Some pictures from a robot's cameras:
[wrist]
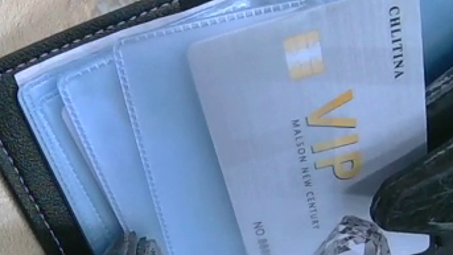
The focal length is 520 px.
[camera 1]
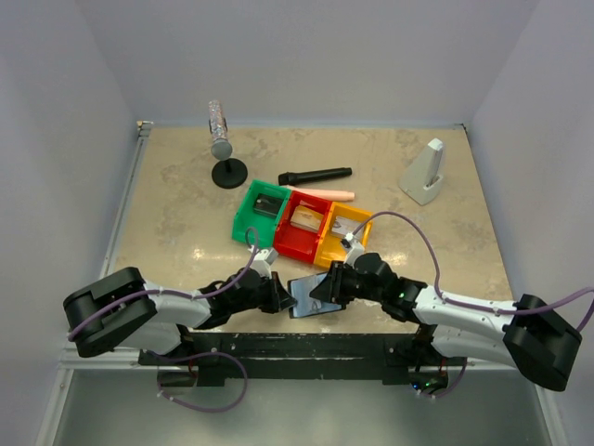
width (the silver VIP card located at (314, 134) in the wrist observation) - 2 in.
